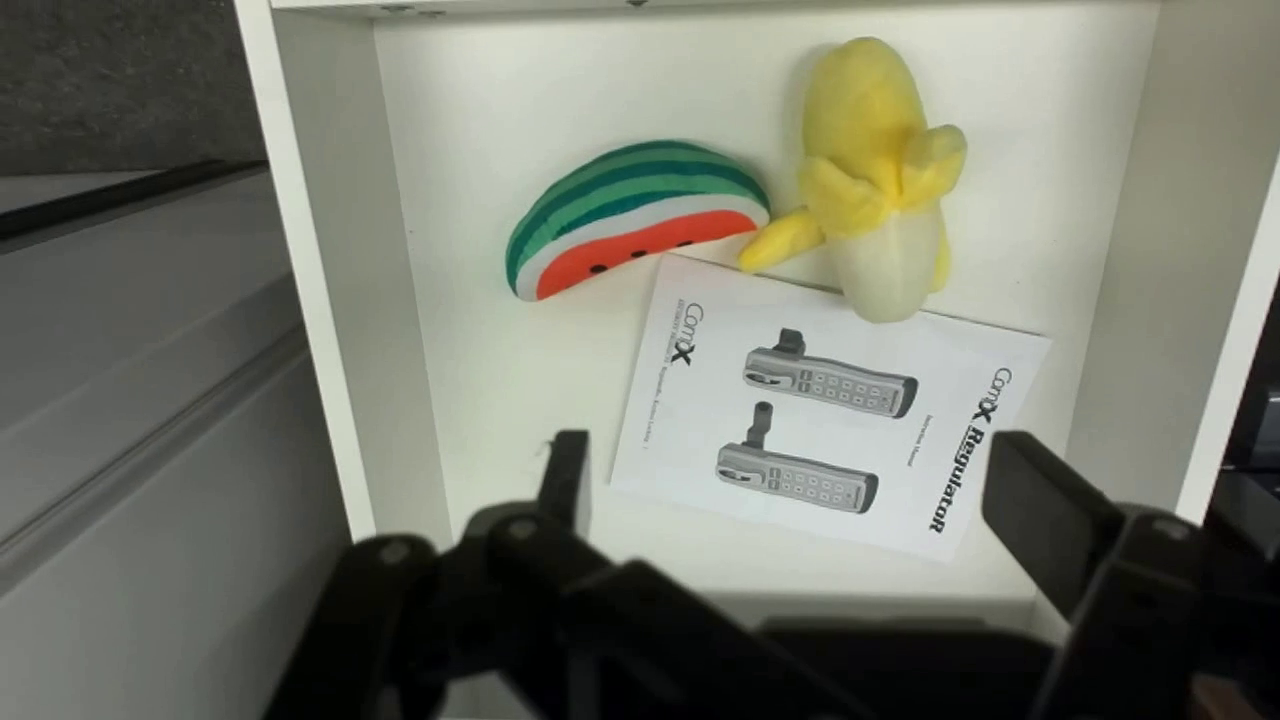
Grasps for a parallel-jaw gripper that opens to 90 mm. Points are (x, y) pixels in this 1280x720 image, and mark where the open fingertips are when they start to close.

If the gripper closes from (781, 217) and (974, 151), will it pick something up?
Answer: Yes

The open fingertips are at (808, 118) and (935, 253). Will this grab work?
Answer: No

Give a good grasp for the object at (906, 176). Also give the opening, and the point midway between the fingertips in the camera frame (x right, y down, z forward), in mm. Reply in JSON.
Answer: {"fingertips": [[779, 215], [973, 159]], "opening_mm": 87, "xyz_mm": [105, -80, 333]}

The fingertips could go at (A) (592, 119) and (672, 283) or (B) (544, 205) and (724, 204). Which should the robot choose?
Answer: A

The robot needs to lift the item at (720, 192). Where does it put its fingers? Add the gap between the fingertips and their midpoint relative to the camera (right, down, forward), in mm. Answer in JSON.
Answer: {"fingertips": [[604, 135], [648, 269]], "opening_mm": 67, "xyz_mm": [-8, -76, 353]}

